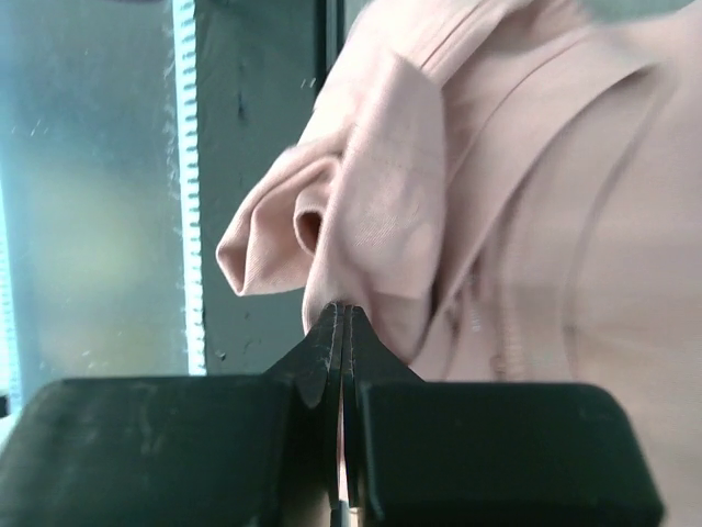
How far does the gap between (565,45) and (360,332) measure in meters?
0.130

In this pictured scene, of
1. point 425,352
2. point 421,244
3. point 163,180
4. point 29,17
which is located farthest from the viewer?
point 29,17

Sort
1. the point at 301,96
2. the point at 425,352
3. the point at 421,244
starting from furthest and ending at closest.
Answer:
1. the point at 301,96
2. the point at 425,352
3. the point at 421,244

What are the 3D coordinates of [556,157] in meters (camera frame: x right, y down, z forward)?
(0.079, -0.041, 0.165)

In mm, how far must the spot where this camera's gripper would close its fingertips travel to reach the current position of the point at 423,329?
35

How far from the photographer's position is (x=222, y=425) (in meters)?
0.033

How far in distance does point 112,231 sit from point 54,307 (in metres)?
0.153

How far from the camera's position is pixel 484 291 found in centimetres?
18.1

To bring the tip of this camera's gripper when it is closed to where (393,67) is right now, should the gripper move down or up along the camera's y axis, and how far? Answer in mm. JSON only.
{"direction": "up", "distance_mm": 78}

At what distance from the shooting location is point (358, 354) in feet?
0.320

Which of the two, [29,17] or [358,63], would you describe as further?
[29,17]

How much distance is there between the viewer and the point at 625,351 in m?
0.172

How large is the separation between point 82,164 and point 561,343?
1.377ft

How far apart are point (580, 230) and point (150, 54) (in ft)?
1.067

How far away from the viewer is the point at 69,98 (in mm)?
395

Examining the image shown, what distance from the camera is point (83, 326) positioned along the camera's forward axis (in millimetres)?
427

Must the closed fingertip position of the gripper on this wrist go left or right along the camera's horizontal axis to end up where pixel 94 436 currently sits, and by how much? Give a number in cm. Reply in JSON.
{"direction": "left", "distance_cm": 1.7}

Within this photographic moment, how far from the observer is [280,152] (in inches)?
10.56

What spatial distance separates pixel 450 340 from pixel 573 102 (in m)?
0.102

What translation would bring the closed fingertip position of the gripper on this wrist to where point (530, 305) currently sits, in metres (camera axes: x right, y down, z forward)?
(0.077, 0.000, 0.030)

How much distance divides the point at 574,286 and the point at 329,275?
0.105m

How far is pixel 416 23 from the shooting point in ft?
0.497

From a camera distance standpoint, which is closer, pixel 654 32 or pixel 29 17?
pixel 654 32

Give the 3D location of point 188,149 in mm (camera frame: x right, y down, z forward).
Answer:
(-121, -83, 314)

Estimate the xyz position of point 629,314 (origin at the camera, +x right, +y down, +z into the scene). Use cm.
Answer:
(10.9, 2.0, 16.8)

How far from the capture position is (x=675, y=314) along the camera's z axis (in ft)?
0.526
